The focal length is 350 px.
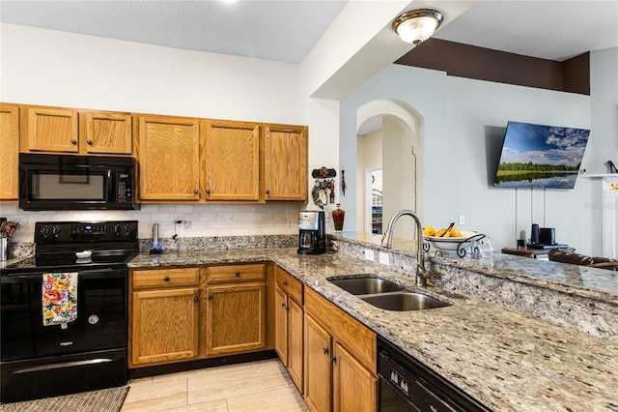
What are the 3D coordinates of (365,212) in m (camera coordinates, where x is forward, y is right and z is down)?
(8.09, 1.30, 0.14)

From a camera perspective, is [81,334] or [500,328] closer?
[500,328]

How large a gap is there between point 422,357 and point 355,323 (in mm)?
486

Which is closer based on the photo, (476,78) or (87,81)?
(87,81)

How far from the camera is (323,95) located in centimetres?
340

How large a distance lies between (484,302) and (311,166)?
87.4 inches

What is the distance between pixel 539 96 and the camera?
181 inches

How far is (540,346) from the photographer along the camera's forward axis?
1134 millimetres

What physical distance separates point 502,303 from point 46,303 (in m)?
2.88

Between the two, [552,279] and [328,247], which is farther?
[328,247]

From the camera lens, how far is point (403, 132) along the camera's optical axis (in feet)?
14.4

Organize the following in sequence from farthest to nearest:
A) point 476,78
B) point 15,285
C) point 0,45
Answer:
point 476,78 → point 0,45 → point 15,285

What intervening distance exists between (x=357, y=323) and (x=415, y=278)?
0.62 meters

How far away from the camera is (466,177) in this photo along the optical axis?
4223mm

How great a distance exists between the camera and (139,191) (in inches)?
119

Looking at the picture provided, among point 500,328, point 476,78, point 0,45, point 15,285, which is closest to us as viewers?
point 500,328

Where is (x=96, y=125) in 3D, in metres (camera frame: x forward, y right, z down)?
(2.92, -1.77, -0.67)

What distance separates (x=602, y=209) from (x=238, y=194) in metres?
4.90

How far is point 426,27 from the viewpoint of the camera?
1940 millimetres

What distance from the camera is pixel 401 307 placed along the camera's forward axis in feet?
6.26

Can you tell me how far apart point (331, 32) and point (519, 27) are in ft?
7.53

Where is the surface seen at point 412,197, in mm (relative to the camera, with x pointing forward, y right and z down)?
(4082, 1207, -95)

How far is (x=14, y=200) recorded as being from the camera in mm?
2732
